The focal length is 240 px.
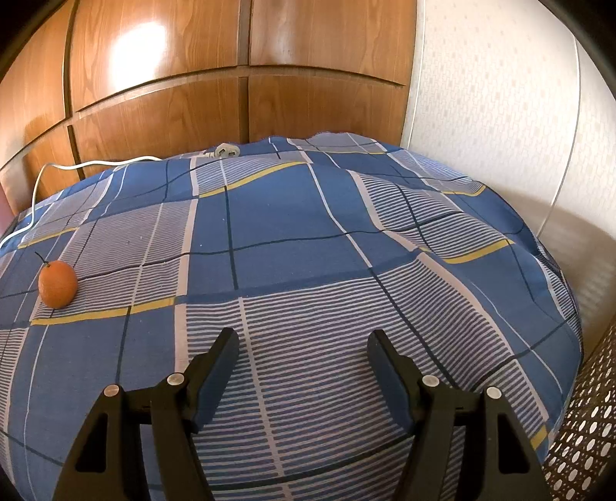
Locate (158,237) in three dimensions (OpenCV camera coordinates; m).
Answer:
(-0.133, -0.029, 0.187)

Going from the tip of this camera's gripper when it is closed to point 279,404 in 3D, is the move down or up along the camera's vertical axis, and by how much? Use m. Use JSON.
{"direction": "down", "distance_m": 0.024}

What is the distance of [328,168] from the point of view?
9.19 inches

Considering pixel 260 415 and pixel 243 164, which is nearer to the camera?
pixel 260 415

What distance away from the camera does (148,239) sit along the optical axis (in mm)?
183

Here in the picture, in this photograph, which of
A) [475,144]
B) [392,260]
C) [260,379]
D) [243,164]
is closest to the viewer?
[260,379]

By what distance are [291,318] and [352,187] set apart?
0.153 metres

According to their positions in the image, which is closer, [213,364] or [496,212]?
[213,364]

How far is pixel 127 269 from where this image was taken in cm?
15.2

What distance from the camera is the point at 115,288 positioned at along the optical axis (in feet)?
0.448

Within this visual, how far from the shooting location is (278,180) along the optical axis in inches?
9.26

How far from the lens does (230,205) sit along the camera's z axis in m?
0.225

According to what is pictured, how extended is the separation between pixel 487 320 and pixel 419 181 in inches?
11.47

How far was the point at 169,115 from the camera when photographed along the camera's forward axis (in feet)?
1.076

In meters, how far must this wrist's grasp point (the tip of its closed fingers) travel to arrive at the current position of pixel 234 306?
0.045

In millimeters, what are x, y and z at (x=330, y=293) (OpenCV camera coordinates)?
(17, 16, 148)

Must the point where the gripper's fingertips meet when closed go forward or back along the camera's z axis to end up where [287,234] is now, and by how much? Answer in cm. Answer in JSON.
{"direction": "forward", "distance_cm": 6.4}

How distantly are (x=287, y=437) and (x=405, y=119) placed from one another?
2.151 ft

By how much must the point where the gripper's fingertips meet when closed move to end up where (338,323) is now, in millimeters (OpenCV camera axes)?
(19, -6, 2)

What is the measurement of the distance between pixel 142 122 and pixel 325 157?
1.193 feet

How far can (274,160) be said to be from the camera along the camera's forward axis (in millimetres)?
249

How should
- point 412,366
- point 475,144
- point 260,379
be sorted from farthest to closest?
point 475,144
point 260,379
point 412,366

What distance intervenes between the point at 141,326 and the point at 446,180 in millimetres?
460

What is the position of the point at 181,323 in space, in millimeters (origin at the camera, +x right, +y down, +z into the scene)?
(-71, 31, 123)

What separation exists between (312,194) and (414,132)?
0.443 meters

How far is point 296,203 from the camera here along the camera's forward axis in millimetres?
226

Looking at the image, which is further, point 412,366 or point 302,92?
point 302,92
